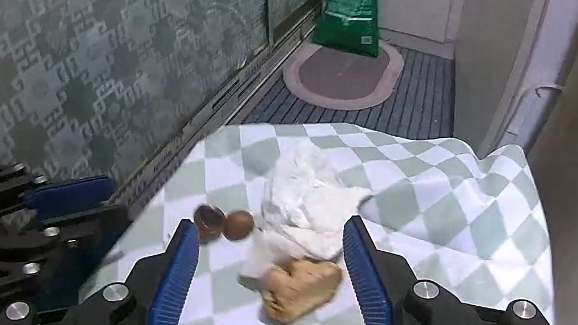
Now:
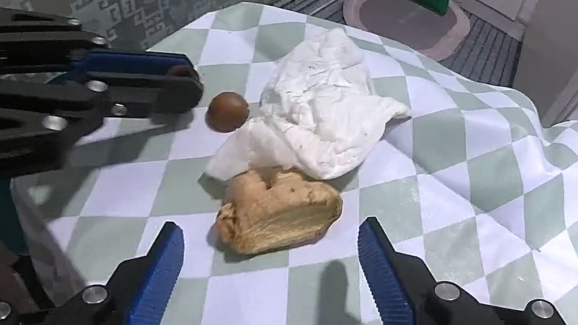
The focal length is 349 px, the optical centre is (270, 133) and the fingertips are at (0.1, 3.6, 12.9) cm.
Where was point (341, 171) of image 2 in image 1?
[336, 250]
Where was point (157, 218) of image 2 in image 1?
[219, 314]
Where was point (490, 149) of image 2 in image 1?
[437, 200]
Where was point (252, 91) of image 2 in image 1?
[253, 205]
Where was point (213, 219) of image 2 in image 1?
[259, 304]
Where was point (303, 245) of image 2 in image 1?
[324, 305]
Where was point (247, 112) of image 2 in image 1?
[253, 222]
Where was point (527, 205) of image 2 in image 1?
[473, 231]
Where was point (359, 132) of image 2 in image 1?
[340, 219]
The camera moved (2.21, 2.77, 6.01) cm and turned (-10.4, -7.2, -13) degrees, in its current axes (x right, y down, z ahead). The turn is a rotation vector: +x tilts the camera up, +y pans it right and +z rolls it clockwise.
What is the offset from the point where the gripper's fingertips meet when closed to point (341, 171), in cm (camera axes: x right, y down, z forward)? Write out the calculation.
Same point in image 1: (336, 250)
Lens distortion: too large to triangulate
Depth ≈ 13.6 cm
Right of the camera = (x − centre x) × depth / focal length = (341 − 270) × 13.6 / 349 = 2.8 cm
Down from the camera = (y − centre y) × depth / focal length = (171 − 133) × 13.6 / 349 = 1.5 cm
From the fingertips = (right, down, depth) − fingertips = (2.8, 1.5, 13.6) − (0.1, 3.6, 12.9) = (2.7, -2.1, 0.7) cm
Between the fingers? no
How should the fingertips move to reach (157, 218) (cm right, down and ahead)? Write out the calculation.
Same point in image 1: (219, 314)
Lens distortion: large, but it has little effect on this depth
Corrected for the turn = (219, 314) rotated by (10.4, 7.2, 13) degrees = (236, 228)
Disparity in x = 236 − 157 = 79 px
Pixels from centre = 236 − 270 = -34 px
Depth = (focal length × move right − pixels from centre × move ahead) / disparity = (349 × 2.21 − (-34) × 6.01) / 79 = (771.29 − (-204.34)) / 79 = 975.63 / 79 = 12.3 cm
Right of the camera ≈ -4.2 cm
Down from the camera ≈ 3.2 cm
From the fingertips = (right, down, depth) − fingertips = (-4.2, 3.2, 12.3) − (0.1, 3.6, 12.9) = (-4.3, -0.4, -0.6) cm
Between the fingers? maybe
